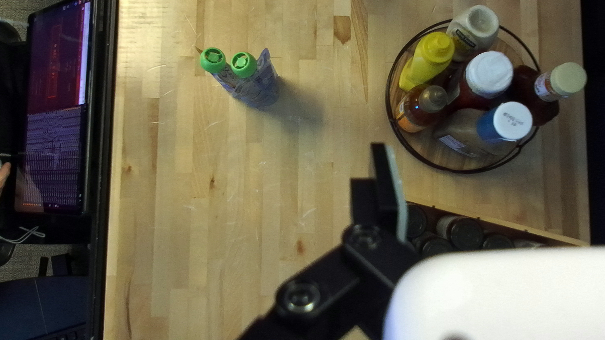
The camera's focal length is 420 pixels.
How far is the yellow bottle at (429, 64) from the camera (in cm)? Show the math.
Real size ≈ 4.1 cm
Opposite edges: (413, 55), (440, 71)
Apparent size = √((440 − 413)² + (71 − 55)²) = 31 px
Depth = focal length × real size ÷ apparent size = 420 × 4.1 ÷ 31 = 55.5 cm
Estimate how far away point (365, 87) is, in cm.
68.9
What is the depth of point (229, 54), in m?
0.692
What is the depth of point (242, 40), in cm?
69.4
